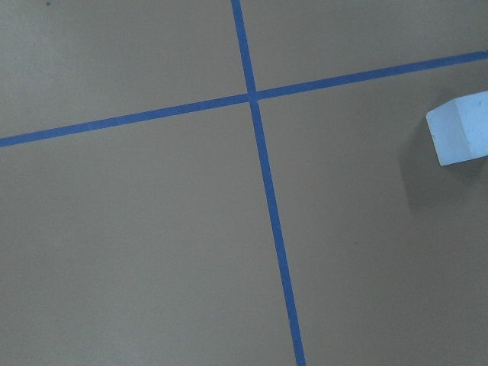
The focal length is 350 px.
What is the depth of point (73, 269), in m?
0.403
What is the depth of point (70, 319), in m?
0.402
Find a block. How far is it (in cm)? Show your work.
Location: (458, 123)
Opposite edges: (455, 98), (469, 159)
Size in pixels = √((469 − 455)² + (159 − 98)²) = 63 px
Real size ≈ 6.1 cm
Depth = focal length × real size ÷ size in pixels = 350 × 6.1 ÷ 63 = 33.9 cm
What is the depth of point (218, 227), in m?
0.401
